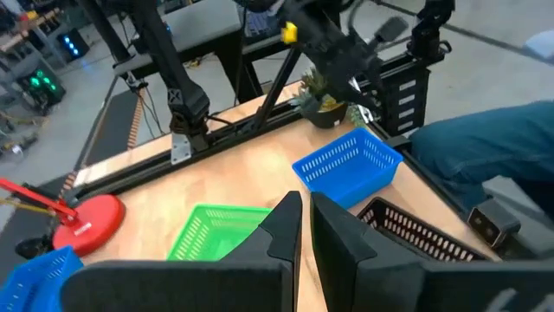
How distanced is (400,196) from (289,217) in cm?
42.6

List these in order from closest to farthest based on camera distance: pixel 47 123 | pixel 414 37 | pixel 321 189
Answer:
pixel 321 189 < pixel 414 37 < pixel 47 123

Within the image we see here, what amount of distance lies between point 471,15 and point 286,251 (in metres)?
3.398

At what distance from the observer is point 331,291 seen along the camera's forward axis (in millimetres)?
78

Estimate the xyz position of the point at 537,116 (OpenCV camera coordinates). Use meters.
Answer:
(0.538, -0.088, 0.577)

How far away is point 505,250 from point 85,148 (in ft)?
10.170

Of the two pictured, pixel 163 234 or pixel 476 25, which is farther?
pixel 476 25

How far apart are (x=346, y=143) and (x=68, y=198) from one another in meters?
0.669

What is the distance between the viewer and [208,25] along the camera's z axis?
0.957 m

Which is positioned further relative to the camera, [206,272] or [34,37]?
[34,37]

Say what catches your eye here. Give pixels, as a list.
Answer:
- small plant [325,100]

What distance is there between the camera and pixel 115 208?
1.954ft

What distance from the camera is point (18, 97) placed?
11.699ft

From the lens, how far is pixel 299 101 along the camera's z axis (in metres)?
0.618

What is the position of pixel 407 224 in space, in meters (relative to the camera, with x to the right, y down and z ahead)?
(0.175, 0.090, 0.382)

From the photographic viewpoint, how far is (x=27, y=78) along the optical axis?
355.3cm

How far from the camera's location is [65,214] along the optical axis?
1.810 ft

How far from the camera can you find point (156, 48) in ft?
1.708
